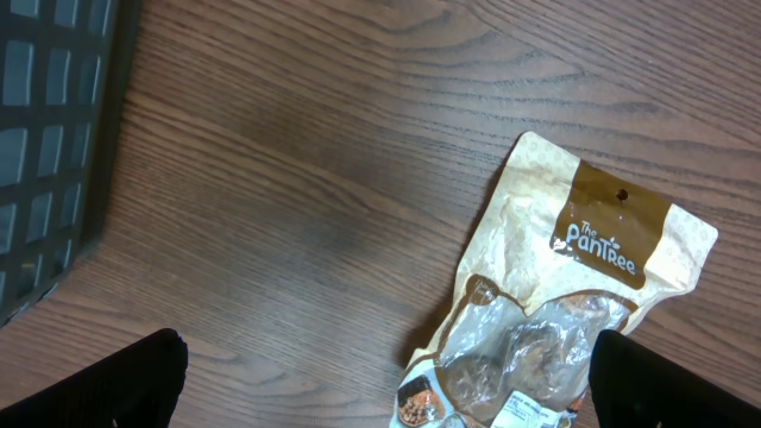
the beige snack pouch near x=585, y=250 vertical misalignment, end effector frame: 5.5cm down
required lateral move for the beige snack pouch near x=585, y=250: Right
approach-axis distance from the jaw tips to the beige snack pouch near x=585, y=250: 13.9cm
